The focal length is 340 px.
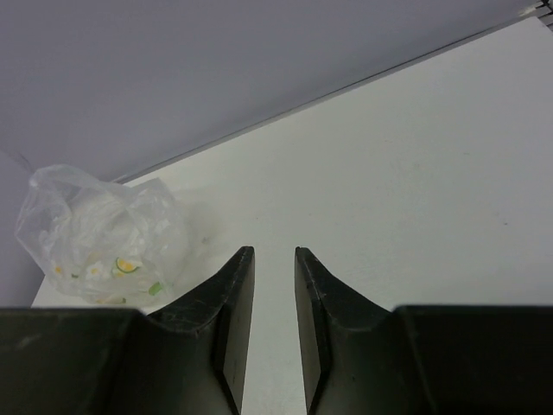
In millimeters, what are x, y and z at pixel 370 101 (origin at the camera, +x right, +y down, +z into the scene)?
(172, -185, 602)

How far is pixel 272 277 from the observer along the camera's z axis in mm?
484

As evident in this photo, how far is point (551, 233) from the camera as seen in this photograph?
351mm

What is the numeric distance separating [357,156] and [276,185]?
0.143 metres

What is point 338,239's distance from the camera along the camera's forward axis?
1.538 ft

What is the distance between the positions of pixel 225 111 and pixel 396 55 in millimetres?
369

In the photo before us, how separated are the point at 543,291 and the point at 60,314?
41.4 centimetres

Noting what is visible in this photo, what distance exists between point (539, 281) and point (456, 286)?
0.074 metres

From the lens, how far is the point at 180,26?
0.605 metres

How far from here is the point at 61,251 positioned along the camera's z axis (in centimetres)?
59.6

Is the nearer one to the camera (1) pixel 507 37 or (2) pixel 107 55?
(1) pixel 507 37

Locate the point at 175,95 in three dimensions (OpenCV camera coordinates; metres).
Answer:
(-0.209, -0.237, 0.727)

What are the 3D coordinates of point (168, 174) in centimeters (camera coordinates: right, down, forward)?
(-24.0, -7.3, 78.3)

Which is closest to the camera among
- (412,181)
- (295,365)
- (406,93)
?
(295,365)

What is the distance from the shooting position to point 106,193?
0.560m

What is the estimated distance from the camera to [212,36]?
623 mm

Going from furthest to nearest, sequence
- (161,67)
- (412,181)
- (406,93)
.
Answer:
1. (161,67)
2. (406,93)
3. (412,181)

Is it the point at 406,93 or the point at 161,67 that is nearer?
the point at 406,93

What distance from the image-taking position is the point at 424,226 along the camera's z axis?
0.421 meters

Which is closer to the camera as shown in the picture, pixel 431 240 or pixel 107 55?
pixel 431 240

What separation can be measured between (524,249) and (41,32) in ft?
2.676

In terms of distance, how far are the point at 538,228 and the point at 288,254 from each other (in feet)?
0.980

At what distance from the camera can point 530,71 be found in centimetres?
48.1
